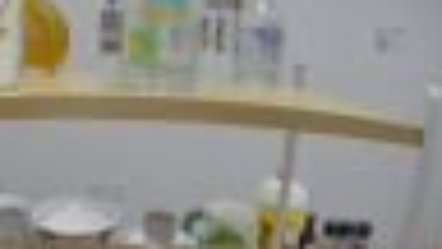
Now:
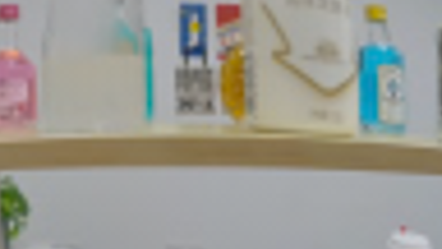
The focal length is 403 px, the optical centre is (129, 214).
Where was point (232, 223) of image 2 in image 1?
[153, 163]
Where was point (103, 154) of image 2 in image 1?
out of view
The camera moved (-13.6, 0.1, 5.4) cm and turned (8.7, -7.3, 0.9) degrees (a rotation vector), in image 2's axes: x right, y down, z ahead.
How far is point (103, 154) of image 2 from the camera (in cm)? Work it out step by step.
In image 1: out of view, so can't triangulate
Depth: about 14.0 cm
